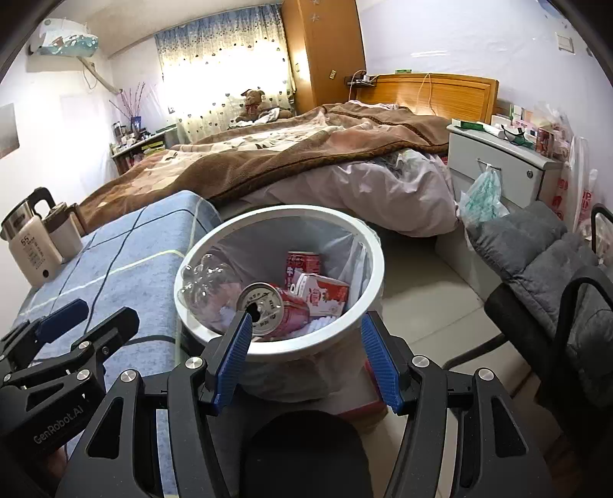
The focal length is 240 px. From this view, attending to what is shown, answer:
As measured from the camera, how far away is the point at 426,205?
2.324 feet

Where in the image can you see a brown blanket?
(268, 153)

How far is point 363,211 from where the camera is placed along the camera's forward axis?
737 millimetres

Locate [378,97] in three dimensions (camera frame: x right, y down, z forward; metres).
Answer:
(0.581, -1.268, 1.488)

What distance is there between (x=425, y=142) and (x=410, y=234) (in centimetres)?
38.4

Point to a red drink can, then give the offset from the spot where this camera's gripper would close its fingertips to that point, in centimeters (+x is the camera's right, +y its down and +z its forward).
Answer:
[276,307], offset (-2.6, 0.6, 7.4)

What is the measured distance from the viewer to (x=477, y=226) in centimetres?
34.6

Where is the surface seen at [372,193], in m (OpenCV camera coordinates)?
(0.210, -0.203, 0.698)

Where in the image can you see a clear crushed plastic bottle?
(207, 284)

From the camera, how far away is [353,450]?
199 mm

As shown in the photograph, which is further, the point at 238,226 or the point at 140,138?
the point at 140,138

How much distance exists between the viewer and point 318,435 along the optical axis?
0.703 ft

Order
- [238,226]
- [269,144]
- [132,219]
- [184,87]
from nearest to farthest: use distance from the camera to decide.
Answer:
[238,226] → [132,219] → [269,144] → [184,87]

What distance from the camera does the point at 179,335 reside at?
0.214m

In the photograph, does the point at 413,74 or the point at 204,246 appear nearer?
the point at 204,246

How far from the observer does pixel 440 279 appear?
0.852 meters

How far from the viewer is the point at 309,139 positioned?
78.7 cm

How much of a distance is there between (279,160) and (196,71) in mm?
2471

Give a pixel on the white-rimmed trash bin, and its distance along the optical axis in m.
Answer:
[377,245], 0.258 m

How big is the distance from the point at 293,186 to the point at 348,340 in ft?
1.770

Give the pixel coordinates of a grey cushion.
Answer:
[536,253]

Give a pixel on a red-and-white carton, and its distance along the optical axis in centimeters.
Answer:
(326, 293), 30.1 centimeters

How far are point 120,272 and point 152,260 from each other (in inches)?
2.56
